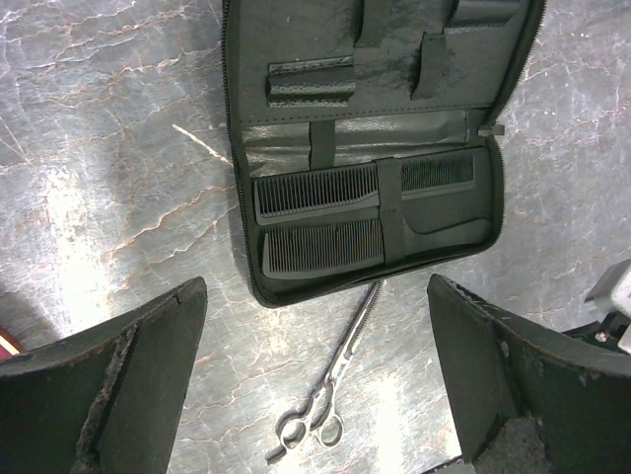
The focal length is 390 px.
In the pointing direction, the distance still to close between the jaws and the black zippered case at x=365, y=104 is 149 millimetres.
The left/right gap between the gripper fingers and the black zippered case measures 31 millimetres to the right.
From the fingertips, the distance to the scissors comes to 206 millimetres.
